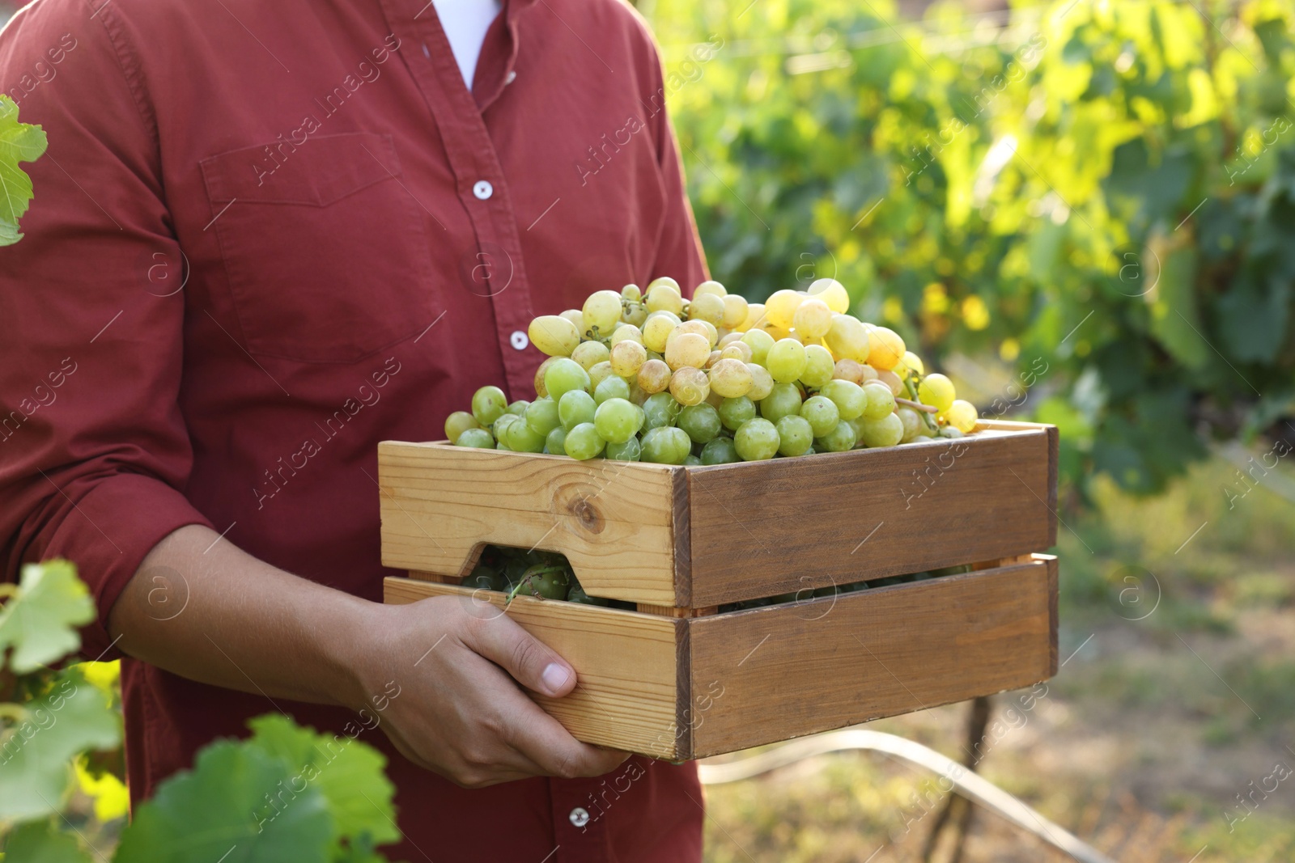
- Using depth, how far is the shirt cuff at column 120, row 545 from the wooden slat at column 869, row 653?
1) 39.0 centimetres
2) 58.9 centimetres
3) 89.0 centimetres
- 1)
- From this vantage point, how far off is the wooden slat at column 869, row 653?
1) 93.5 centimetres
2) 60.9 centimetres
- 1)
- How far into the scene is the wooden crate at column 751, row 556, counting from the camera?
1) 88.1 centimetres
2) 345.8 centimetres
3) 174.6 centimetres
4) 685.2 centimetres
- 1)
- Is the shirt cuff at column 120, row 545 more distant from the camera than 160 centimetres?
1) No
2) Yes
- 1)
